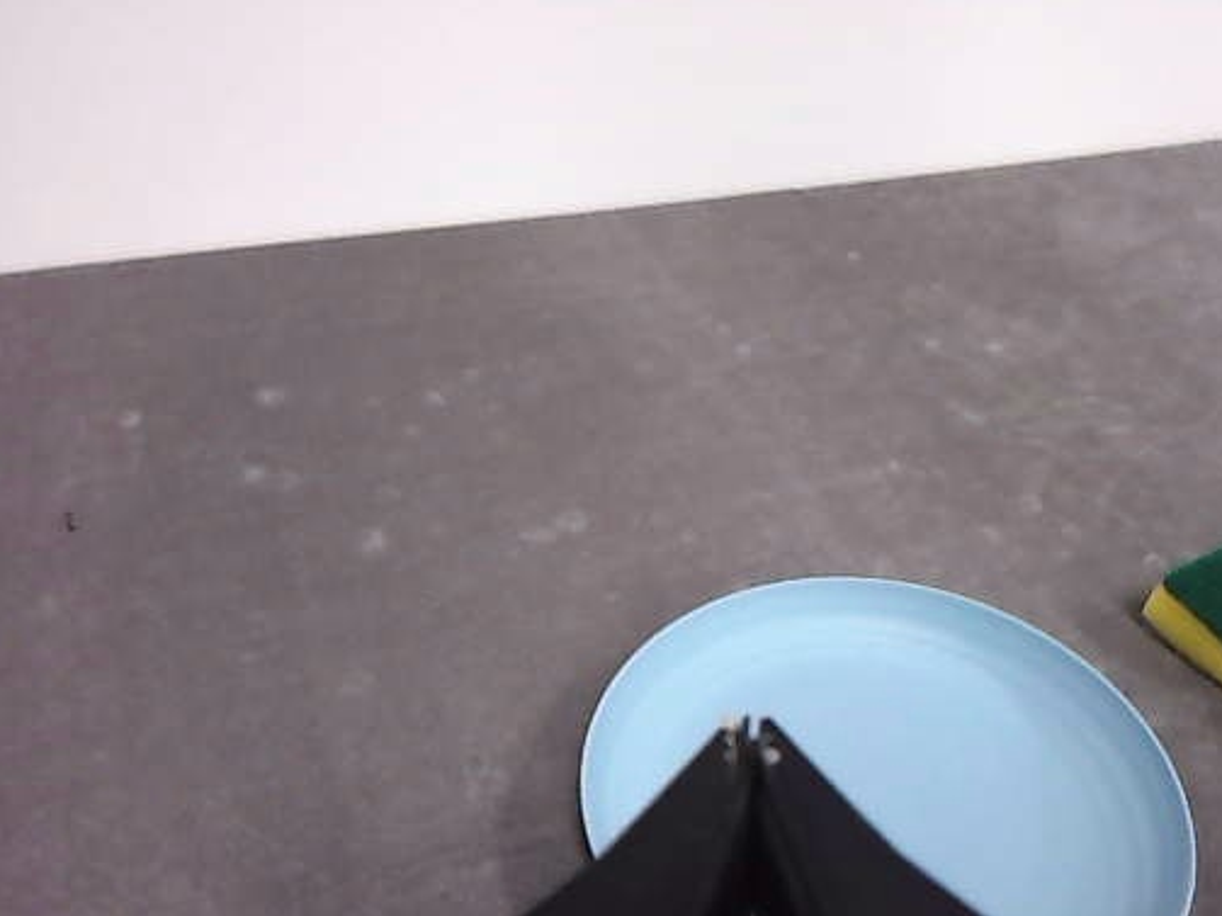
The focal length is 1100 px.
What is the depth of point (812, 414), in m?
0.610
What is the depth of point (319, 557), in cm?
48.0
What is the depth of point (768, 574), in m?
0.495
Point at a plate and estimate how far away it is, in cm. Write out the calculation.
Position in the image: (999, 761)
Opposite edges: (609, 682), (1190, 824)
Apparent size = sqrt((1190 - 609)**2 + (824 - 682)**2) = 598 px
Physical size ~ 20.6 cm
Depth = focal length * physical size / apparent size = 1100 * 20.6 / 598 = 37.9 cm
